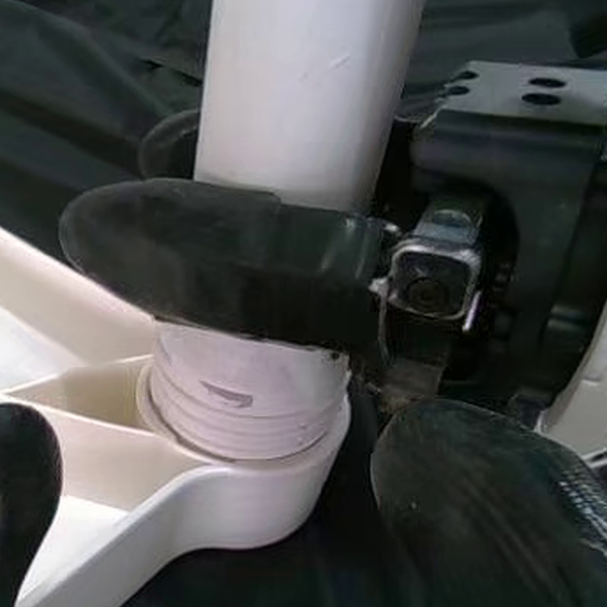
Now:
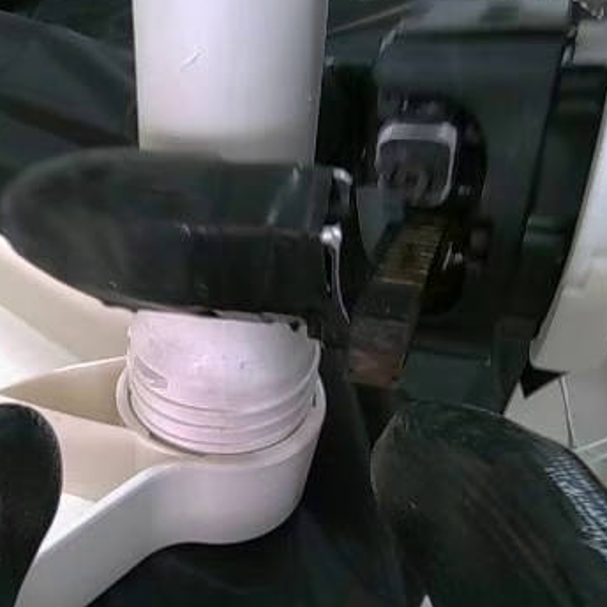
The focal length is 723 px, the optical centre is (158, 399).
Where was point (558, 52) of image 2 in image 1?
moved
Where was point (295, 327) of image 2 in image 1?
moved
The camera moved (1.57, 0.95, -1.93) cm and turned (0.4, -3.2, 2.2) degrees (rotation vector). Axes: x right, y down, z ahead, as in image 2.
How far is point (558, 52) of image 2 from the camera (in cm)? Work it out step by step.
In image 1: it moved, so can't triangulate
Depth by eye ~ 9.5 cm
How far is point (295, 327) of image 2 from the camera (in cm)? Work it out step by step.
In image 1: it moved, so can't triangulate
Depth by eye ~ 13.2 cm
